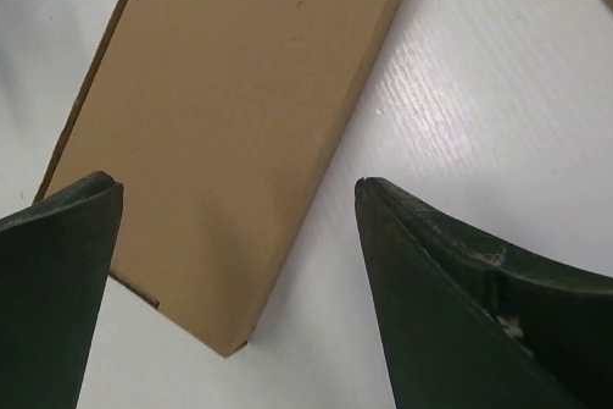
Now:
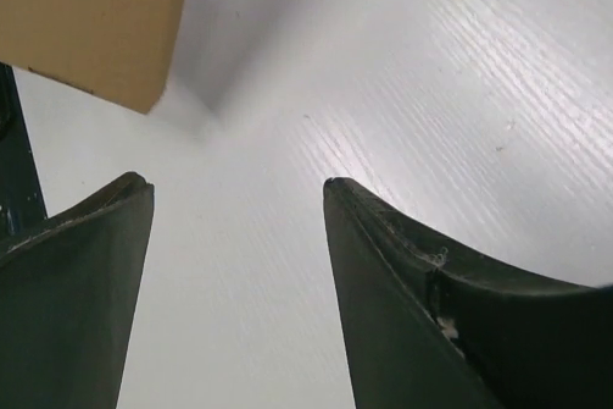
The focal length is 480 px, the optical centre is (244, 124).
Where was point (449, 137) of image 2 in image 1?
hidden
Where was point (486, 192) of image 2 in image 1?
hidden
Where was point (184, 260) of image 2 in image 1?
hidden
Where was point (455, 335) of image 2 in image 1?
on the gripper
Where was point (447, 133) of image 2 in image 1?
hidden
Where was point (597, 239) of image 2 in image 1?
hidden
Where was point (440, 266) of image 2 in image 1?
on the gripper
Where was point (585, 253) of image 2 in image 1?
hidden
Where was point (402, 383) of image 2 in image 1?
on the gripper
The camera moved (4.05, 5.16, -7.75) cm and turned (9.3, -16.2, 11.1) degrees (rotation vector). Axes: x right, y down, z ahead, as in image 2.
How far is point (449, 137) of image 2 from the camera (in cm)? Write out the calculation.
Match in image 1: hidden, so can't triangulate
Estimated depth ≈ 25.4 cm
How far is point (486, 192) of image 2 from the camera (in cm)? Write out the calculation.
Match in image 1: hidden, so can't triangulate
Estimated depth ≈ 23.7 cm
